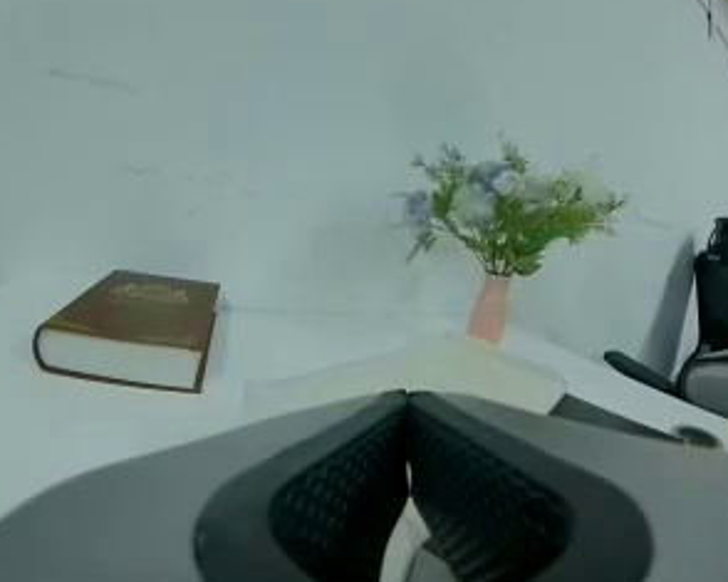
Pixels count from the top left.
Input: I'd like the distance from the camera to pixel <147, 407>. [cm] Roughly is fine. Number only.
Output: 32
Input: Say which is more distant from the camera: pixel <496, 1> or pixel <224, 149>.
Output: pixel <496, 1>
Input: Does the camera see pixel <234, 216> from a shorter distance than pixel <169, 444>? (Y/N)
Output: N
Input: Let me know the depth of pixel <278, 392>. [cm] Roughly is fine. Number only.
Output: 26
